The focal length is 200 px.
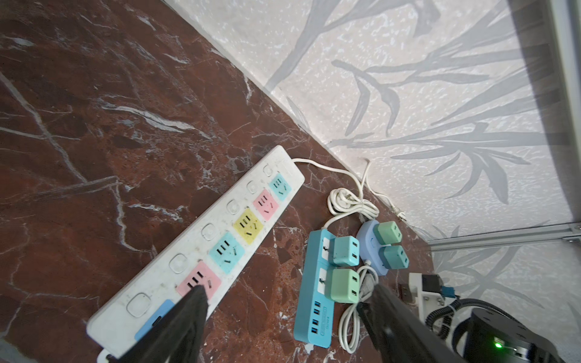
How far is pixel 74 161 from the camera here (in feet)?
0.674

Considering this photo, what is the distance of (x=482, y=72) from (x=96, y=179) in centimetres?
58.1

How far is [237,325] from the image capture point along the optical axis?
255 mm

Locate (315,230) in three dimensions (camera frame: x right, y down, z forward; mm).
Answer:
(50, 90, 397)

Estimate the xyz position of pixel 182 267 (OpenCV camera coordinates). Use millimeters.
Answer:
(-111, 84, 210)

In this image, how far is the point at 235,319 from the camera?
10.07 inches

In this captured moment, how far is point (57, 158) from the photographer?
0.198 metres

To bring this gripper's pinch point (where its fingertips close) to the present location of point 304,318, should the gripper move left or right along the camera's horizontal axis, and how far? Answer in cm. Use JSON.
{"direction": "right", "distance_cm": 2.3}

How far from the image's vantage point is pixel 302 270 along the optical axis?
1.134 ft

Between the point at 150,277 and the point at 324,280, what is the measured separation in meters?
0.243

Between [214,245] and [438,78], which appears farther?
[438,78]

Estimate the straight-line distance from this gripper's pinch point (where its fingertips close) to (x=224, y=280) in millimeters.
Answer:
167

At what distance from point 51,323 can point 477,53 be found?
61.1 cm

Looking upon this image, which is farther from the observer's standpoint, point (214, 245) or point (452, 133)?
point (452, 133)

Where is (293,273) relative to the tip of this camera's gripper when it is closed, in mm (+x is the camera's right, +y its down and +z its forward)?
(8, 92, 240)

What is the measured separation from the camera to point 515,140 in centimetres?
43.0

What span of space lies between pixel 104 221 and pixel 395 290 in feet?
1.968

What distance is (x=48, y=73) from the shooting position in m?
0.213

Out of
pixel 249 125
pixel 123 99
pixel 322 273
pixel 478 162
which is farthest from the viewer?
pixel 478 162

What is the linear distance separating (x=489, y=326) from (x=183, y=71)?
1.665 ft

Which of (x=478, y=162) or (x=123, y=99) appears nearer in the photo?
(x=123, y=99)

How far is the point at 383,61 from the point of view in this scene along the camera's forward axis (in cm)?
37.2

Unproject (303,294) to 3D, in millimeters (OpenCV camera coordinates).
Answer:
(21, 168, 321)

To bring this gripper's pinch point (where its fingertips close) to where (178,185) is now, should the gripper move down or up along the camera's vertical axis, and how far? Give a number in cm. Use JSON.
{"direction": "up", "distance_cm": 4.5}

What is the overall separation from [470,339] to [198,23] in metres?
0.605

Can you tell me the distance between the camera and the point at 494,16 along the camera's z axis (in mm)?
297

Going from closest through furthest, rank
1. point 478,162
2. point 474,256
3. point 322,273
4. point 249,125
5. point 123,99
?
point 123,99 < point 322,273 < point 249,125 < point 478,162 < point 474,256
